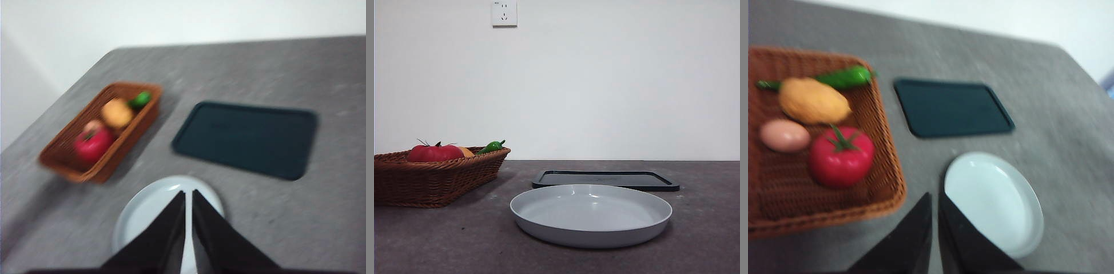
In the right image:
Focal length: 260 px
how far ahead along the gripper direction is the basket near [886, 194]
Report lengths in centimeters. The basket near [886, 194] is 18.7 centimeters ahead.
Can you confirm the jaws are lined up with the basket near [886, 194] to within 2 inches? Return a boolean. false
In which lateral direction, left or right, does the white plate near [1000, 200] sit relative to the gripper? Pretty sure it's right.
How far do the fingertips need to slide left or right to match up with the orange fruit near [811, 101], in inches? Estimate: 6.7 inches to the left.
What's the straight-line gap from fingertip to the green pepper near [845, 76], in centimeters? The gap is 35.1 centimeters.
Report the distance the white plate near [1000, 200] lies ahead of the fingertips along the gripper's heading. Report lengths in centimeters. About 29.0 centimeters along the axis.
